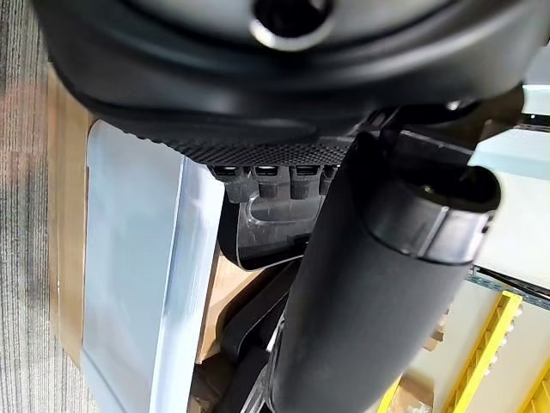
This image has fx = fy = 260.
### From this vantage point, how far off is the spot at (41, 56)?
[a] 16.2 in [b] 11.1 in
[a] 16.2 in

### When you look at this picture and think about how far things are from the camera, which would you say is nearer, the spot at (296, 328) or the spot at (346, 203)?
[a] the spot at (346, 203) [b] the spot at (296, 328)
[a] the spot at (346, 203)

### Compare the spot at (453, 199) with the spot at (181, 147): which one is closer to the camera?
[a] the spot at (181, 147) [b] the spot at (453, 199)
[b] the spot at (453, 199)

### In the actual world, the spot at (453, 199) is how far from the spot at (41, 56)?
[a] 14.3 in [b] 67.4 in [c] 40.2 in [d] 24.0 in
[d] 24.0 in

